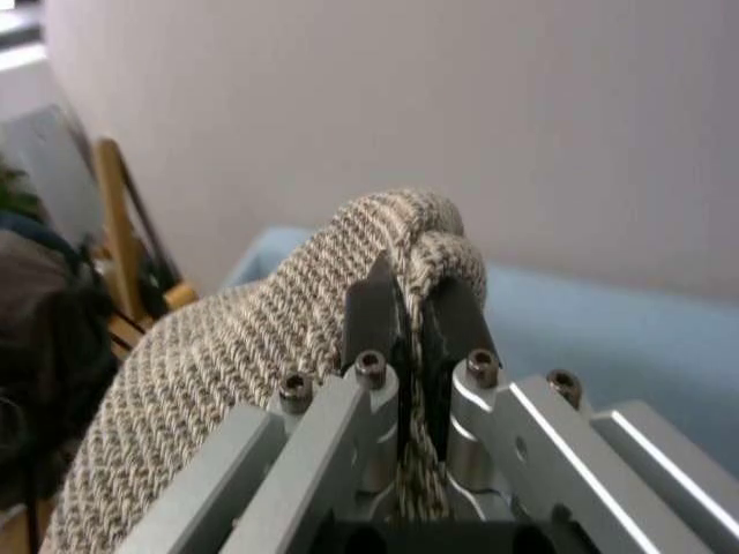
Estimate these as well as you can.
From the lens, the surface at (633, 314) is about 50 cm away.
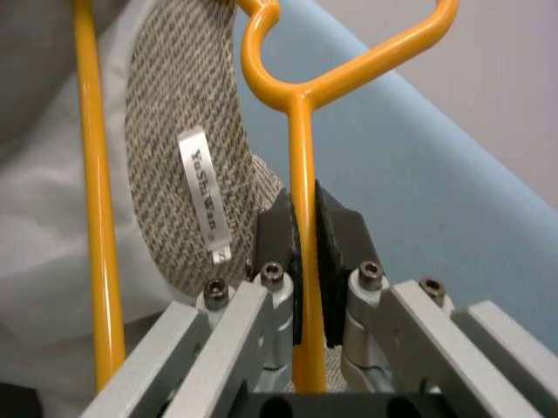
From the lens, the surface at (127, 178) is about 15 cm away.
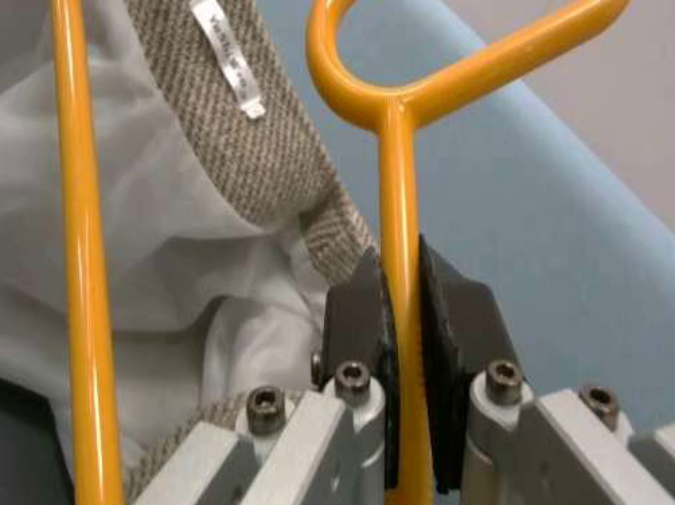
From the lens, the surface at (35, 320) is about 29 cm away.
